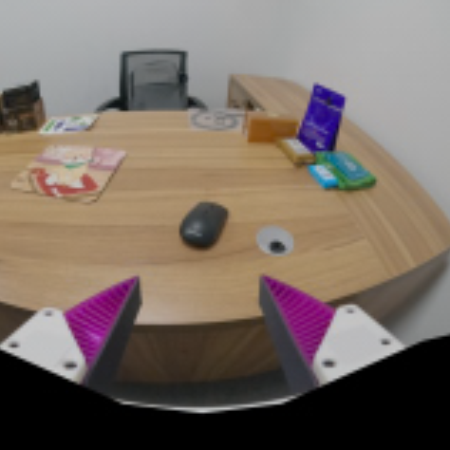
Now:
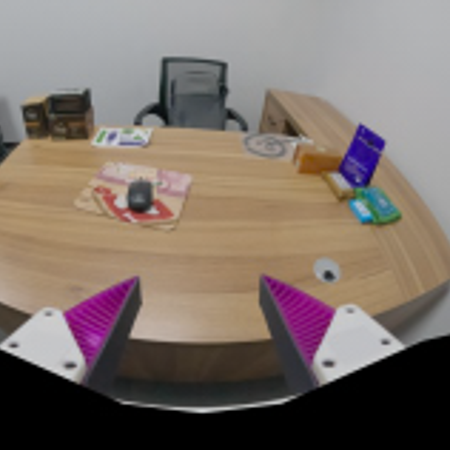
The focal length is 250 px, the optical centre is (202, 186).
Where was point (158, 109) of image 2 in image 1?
[118, 103]
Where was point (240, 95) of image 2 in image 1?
[204, 84]
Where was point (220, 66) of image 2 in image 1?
[180, 55]
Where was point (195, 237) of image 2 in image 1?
[115, 208]
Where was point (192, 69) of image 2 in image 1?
[151, 61]
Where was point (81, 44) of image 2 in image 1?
[47, 48]
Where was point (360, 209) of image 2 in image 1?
[321, 172]
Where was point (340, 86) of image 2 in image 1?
[306, 65]
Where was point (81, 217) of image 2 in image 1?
[13, 196]
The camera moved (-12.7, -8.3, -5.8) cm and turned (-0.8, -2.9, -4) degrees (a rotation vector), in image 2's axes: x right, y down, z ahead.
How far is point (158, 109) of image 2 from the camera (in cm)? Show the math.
Match in image 1: (118, 103)
Lens distortion: too large to triangulate
Depth ≈ 150.6 cm
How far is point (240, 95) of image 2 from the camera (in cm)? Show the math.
Match in image 1: (204, 84)
Lens distortion: too large to triangulate
Depth ≈ 194.5 cm
